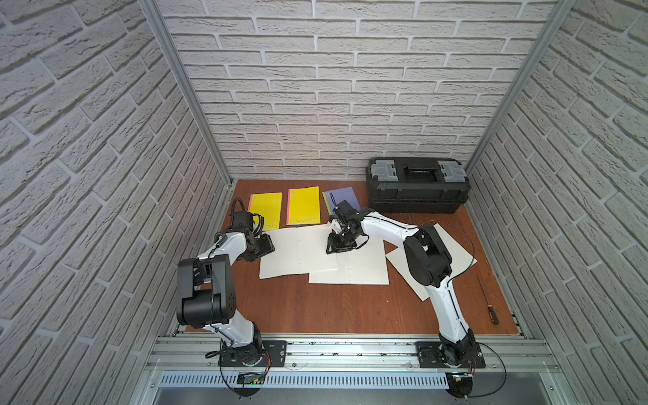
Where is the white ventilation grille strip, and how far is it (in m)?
(218, 380), 0.713 m
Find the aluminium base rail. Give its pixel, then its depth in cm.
(305, 354), 77.2 cm
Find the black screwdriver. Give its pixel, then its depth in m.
(492, 313), 0.831 m
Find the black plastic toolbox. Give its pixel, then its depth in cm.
(395, 185), 98.7 cm
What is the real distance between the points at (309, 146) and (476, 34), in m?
0.716
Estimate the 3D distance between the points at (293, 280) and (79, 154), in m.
0.677
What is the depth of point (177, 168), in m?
0.863
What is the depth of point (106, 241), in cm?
59.0
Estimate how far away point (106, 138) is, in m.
0.581
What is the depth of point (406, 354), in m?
0.772
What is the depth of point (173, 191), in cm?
84.4
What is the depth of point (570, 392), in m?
0.705
